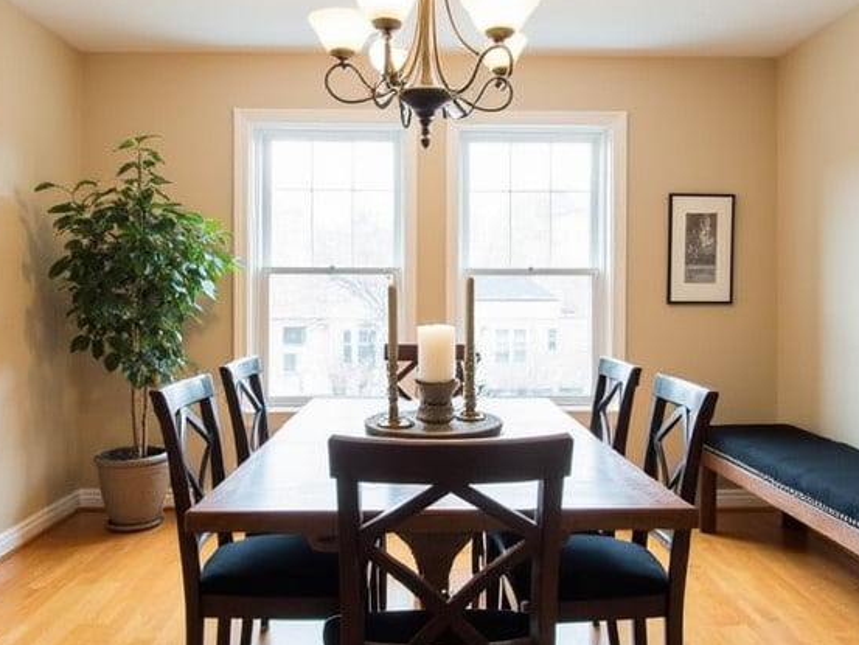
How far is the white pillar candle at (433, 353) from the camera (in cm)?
204.7
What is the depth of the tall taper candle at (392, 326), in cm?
205.1
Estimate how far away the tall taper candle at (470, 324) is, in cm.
208.0
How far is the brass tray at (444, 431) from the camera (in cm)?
206.6
